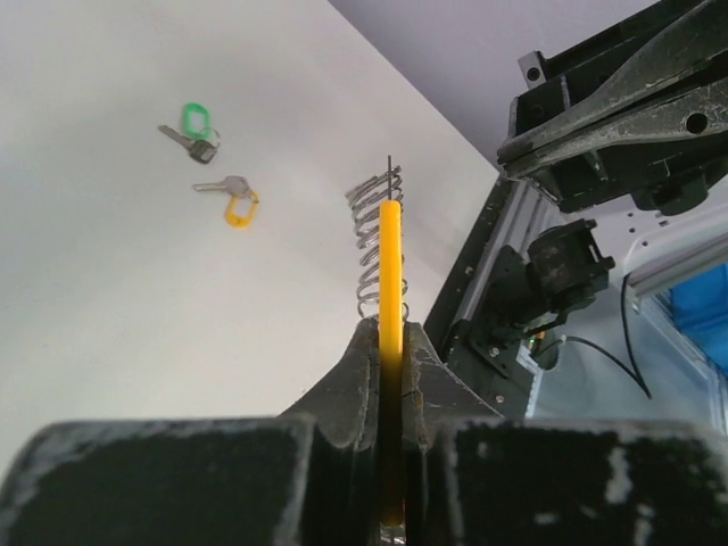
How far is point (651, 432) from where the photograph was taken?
32 millimetres

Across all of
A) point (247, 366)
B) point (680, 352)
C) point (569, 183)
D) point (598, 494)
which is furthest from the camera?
point (680, 352)

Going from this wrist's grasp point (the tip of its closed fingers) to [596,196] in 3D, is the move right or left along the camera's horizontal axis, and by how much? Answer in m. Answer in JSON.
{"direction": "right", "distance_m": 0.100}

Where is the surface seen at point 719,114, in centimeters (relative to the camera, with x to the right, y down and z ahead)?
(13.5, -6.1, 17.6)

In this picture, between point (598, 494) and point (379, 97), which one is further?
point (379, 97)

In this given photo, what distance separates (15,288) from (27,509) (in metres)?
0.373

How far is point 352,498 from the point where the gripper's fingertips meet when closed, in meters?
0.096

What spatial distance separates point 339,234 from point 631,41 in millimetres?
360

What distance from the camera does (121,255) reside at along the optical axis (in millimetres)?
389

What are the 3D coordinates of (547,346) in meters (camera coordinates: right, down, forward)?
(0.238, 0.095, 0.618)

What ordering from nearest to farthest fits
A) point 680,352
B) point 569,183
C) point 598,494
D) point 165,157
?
point 598,494 → point 569,183 → point 165,157 → point 680,352

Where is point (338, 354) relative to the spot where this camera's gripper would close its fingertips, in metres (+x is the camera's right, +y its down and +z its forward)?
(-0.031, 0.056, 0.302)

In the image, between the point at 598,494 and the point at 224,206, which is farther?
the point at 224,206

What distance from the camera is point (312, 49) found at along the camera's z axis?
0.654 meters

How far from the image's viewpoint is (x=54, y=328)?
342mm

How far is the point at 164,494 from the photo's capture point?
0.104ft

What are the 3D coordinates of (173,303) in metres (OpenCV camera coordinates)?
(-0.148, 0.024, 0.394)

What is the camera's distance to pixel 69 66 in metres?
0.445

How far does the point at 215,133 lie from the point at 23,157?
157 mm

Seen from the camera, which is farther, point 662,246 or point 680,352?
point 680,352

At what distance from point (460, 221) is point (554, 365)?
22.5 centimetres

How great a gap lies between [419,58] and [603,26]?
272 mm

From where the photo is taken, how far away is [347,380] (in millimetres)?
97

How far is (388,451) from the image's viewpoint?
0.094 meters

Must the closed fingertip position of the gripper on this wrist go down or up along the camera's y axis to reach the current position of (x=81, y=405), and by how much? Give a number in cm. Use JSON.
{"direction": "down", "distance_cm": 6.7}

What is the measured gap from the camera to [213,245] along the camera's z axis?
43.7 cm

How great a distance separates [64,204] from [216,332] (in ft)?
0.486
